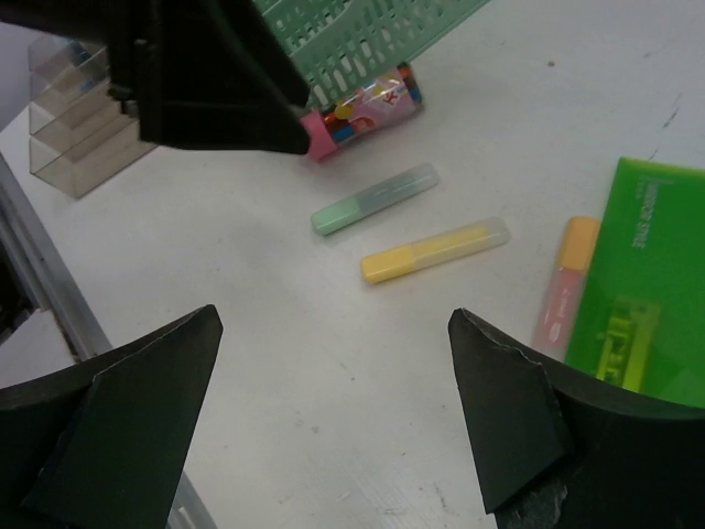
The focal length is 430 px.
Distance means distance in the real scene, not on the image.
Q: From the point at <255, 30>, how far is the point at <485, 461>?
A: 25.8 cm
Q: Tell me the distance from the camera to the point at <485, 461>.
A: 11.4 cm
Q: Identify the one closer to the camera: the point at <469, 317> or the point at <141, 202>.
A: the point at <469, 317>
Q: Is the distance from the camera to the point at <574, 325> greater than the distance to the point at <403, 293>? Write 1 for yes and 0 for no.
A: 0
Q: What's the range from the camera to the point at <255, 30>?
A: 25.5 cm
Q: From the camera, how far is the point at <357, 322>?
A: 35.6 cm
